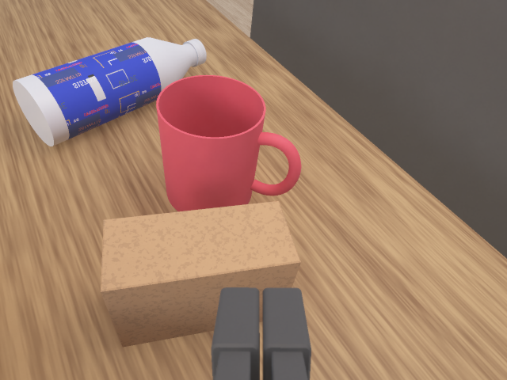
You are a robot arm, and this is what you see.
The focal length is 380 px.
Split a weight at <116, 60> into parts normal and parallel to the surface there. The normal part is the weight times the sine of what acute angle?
~72 deg

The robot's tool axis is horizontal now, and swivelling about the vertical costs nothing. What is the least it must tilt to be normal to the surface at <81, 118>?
~0 deg

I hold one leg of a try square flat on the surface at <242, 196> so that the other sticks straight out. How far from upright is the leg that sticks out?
~89 deg

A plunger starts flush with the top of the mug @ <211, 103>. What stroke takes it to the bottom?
~4in

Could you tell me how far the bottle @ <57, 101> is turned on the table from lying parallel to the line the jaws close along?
~48 deg

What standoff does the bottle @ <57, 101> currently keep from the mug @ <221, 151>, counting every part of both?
~3in

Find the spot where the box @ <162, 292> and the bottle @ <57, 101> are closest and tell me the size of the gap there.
~6in

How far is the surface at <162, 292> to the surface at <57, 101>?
~9in

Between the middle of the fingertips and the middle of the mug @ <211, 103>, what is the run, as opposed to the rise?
~8in

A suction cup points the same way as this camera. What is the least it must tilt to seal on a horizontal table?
~43 deg

